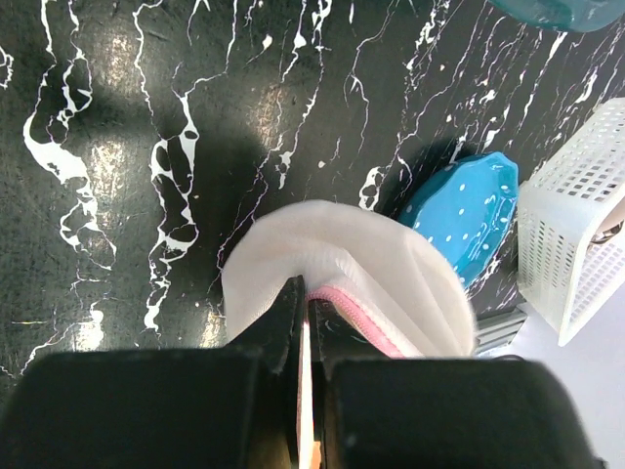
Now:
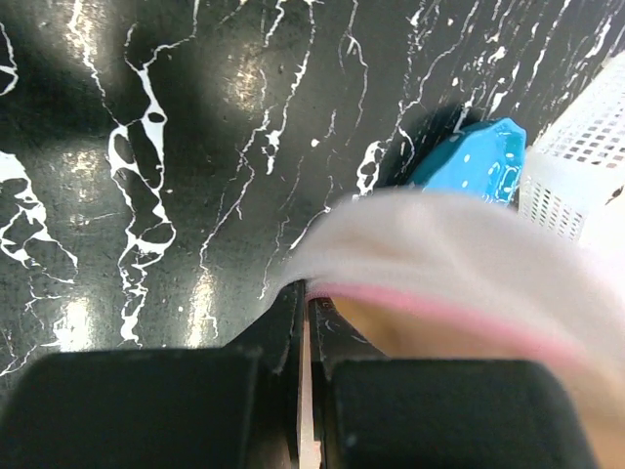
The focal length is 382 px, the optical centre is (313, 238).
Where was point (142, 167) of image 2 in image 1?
[176, 175]
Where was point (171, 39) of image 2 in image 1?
[208, 74]
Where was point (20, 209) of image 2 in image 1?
[79, 202]
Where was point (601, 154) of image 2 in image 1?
[590, 189]
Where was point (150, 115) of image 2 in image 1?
[186, 133]
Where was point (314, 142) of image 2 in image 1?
[321, 163]
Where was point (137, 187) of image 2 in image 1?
[170, 191]
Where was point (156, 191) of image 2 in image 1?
[185, 195]
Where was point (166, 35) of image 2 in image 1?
[204, 71]
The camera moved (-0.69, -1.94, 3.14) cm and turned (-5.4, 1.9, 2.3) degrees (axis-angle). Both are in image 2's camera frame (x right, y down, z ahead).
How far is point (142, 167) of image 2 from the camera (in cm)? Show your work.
Match in image 1: (176, 175)
Lens distortion: small
With the camera's turn undone = (176, 175) rotated by (5.4, -1.9, -2.3) degrees = (155, 142)
Disparity in y = 142 - 167 = -25 px
Pixels from centre = 142 - 238 = -96 px
Depth = (focal length * move down - pixels from centre * move ahead) / disparity = (382 * (-1.94) - (-96) * 3.14) / (-25) = (-741.08 - (-301.44)) / (-25) = -439.64 / (-25) = 17.6 cm
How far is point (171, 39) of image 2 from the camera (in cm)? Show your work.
Match in image 1: (208, 74)
Lens distortion: small
With the camera's turn undone = (208, 74) rotated by (5.4, -1.9, -2.3) degrees = (181, 32)
Disparity in x = 181 - 171 = 10 px
Pixels from centre = 181 - 313 = -132 px
Depth = (focal length * move right - pixels from centre * move ahead) / disparity = (382 * (-0.69) - (-132) * 3.14) / 10 = (-263.58 - (-414.48)) / 10 = 150.9 / 10 = 15.1 cm
